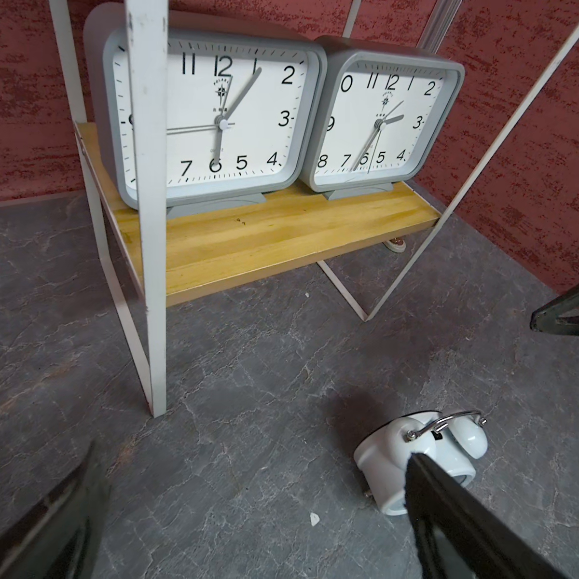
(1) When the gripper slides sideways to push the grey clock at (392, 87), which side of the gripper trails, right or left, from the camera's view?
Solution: Left
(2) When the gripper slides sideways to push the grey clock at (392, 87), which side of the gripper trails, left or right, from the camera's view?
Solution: Left
